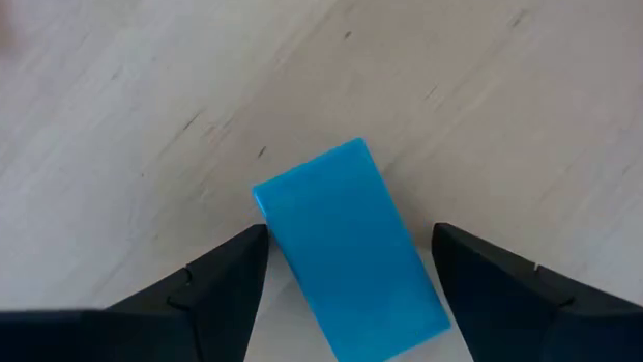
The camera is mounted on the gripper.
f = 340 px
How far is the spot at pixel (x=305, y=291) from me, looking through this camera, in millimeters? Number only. 89
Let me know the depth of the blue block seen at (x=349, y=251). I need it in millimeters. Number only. 89
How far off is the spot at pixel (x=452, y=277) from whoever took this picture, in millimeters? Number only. 92
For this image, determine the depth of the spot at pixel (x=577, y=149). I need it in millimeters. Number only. 107
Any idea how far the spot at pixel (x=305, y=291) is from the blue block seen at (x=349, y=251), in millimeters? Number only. 16
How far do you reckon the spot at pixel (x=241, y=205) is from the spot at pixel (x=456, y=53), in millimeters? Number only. 83
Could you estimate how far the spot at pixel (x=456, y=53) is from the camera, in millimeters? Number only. 105
